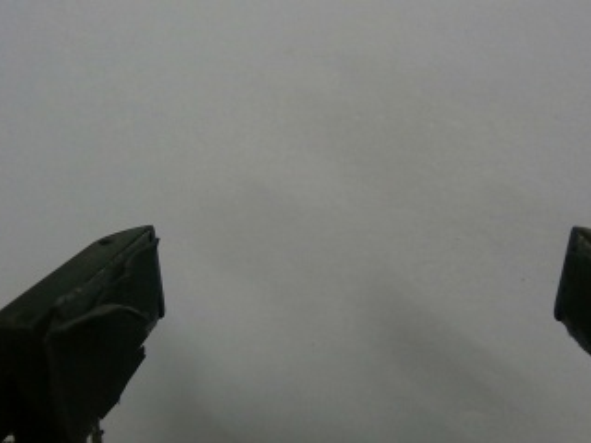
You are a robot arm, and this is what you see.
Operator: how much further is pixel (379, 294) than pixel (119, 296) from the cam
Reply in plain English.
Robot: The additional distance from the camera to pixel (379, 294), beyond pixel (119, 296), is 3.2 inches.
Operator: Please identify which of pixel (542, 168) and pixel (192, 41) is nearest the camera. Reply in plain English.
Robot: In this photo, of pixel (542, 168) and pixel (192, 41), the one closer to the camera is pixel (542, 168).
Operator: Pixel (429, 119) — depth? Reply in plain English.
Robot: Pixel (429, 119) has a depth from the camera of 7.0 inches.
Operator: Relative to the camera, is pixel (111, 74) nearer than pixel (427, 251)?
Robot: No
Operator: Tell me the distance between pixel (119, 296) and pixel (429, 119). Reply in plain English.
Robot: Taking depth into account, pixel (119, 296) and pixel (429, 119) are 6.0 inches apart.
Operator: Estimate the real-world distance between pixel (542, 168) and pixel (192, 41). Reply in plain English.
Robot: A straight line from pixel (542, 168) to pixel (192, 41) would be 7.2 inches long.
